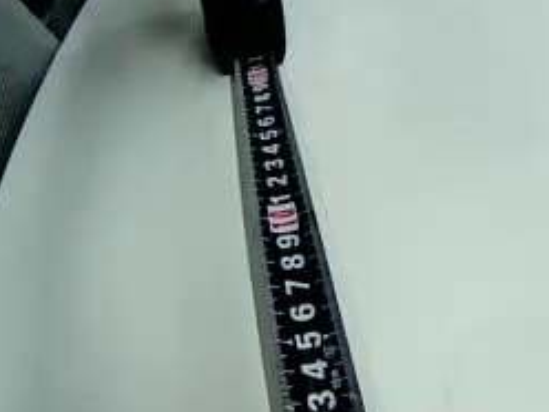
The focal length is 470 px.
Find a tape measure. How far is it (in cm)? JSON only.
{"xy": [308, 366], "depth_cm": 14.2}
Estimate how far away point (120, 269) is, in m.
0.178
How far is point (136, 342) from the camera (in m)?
0.159
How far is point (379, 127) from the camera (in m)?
0.215
